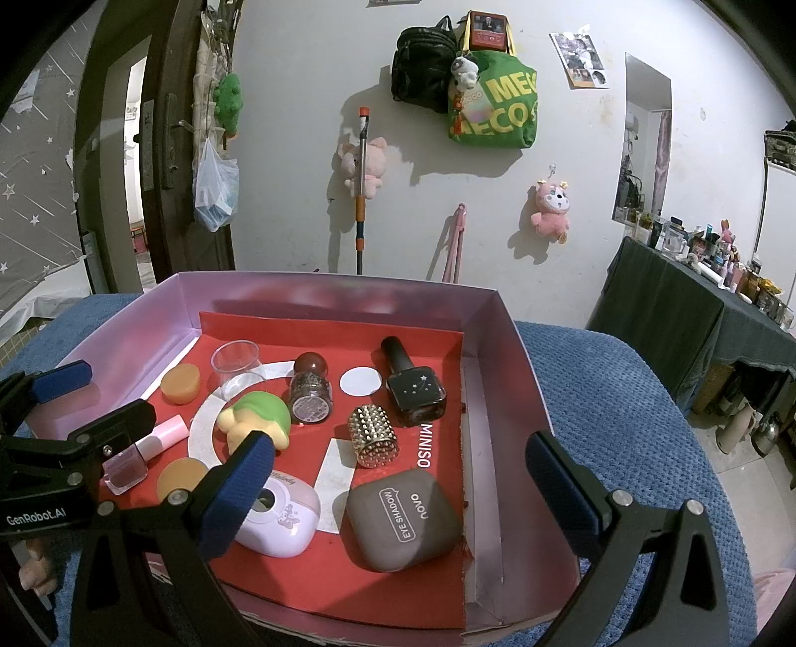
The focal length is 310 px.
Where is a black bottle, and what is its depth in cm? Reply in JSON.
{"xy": [416, 389], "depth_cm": 19.9}
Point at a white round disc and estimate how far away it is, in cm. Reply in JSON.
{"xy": [363, 380], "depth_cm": 23.5}
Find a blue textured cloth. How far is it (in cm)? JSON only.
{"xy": [617, 421], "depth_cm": 20.6}
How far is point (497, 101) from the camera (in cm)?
73.2
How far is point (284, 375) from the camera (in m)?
0.236
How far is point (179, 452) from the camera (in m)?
0.160
